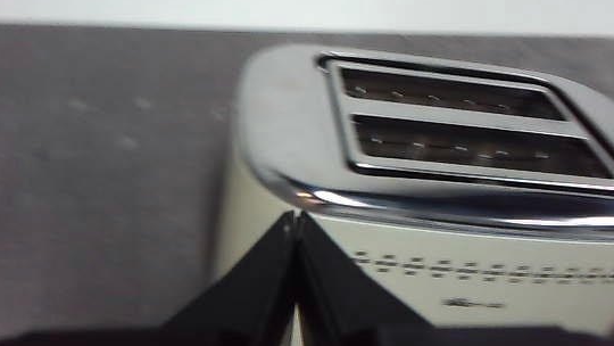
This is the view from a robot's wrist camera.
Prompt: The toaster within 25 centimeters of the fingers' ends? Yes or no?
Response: yes

